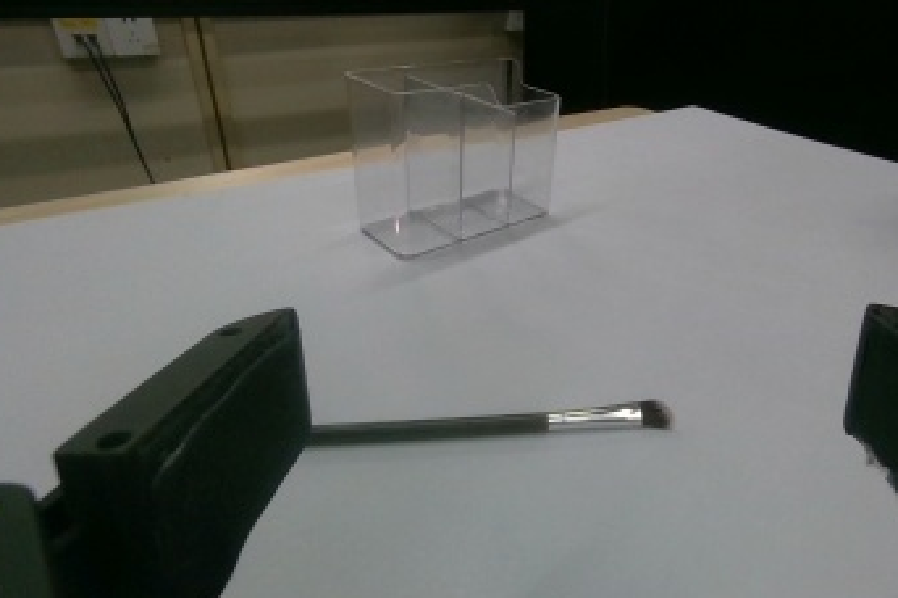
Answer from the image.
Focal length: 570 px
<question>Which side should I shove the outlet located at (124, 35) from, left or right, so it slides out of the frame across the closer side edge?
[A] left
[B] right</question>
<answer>B</answer>
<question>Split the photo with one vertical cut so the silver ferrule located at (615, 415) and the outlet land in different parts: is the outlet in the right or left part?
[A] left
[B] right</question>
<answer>A</answer>
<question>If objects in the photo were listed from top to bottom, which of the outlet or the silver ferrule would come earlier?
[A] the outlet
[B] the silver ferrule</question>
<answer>A</answer>
